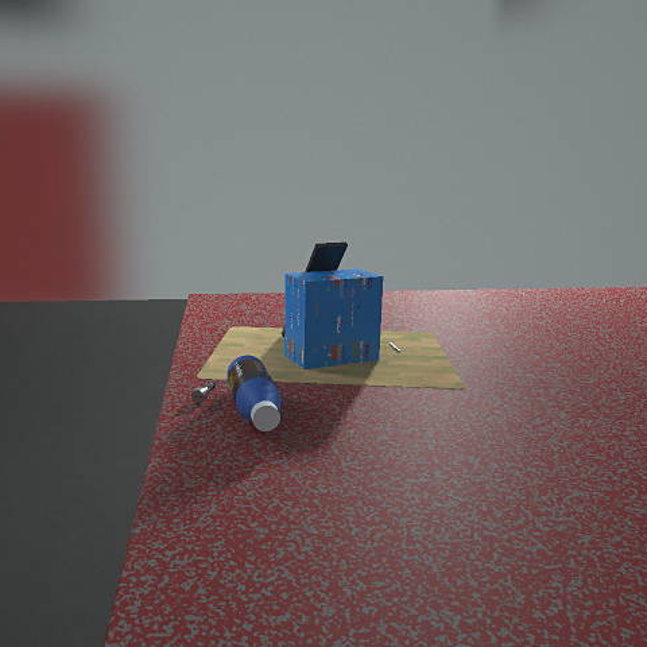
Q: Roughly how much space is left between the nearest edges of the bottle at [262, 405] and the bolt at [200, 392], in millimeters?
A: 19
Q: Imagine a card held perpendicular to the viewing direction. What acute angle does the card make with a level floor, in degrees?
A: 76
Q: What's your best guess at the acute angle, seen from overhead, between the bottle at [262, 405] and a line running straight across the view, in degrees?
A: 74
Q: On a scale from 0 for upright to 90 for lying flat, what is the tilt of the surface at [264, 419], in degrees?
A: 0
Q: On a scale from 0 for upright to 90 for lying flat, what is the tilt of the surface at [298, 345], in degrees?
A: 0
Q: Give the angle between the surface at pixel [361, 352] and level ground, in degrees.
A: 90
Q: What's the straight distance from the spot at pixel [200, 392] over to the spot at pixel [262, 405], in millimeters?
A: 130
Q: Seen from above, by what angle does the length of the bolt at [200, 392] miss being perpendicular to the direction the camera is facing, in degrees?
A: 75
